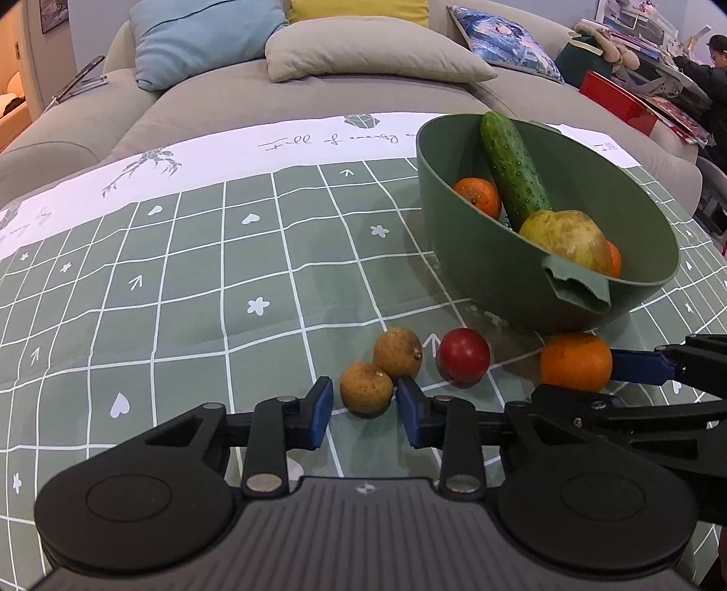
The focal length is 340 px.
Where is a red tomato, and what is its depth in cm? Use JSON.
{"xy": [464, 355], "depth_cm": 16.8}
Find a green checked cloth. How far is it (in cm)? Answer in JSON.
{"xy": [182, 296], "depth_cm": 20.7}
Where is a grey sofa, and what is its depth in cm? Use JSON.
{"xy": [318, 91], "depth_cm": 48.7}
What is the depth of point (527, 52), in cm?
74.5
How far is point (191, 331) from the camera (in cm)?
19.0
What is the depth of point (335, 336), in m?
0.192
